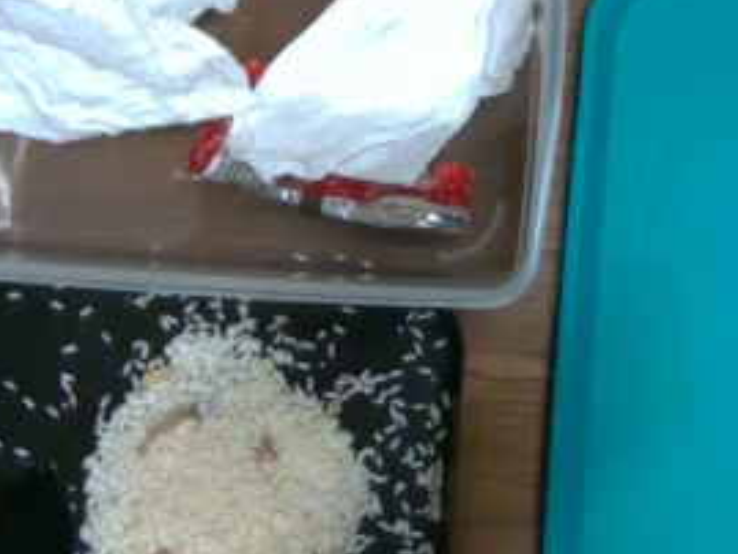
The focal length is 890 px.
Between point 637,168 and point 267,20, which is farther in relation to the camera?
point 267,20

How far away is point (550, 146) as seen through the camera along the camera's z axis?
0.314m

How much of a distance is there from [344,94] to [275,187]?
0.053 m

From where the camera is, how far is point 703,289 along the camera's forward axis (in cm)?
38.6

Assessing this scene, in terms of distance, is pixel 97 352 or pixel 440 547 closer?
pixel 440 547

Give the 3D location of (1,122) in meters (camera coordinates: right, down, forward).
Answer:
(-0.175, -0.076, 0.454)

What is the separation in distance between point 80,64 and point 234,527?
0.733ft

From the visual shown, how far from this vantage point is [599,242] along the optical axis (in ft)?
1.300

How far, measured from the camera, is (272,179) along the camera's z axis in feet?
1.304

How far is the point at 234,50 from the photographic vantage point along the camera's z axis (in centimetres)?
43.8

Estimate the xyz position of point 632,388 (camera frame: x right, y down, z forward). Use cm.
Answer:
(11.8, 5.0, 39.2)

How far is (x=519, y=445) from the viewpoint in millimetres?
405

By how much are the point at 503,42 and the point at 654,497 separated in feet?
0.701

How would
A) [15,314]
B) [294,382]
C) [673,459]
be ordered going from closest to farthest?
[673,459]
[294,382]
[15,314]

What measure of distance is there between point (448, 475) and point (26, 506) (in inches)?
12.94

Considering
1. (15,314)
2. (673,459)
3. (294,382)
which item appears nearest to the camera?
(673,459)

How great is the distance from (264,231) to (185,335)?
6.1 cm

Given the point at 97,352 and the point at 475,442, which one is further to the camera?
the point at 97,352

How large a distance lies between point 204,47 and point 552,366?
216 mm

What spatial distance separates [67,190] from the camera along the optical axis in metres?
0.455

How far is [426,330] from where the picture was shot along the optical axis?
413mm

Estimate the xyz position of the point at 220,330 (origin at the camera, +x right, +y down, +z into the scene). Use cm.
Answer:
(-6.7, 2.4, 43.5)

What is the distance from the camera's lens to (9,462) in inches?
17.85
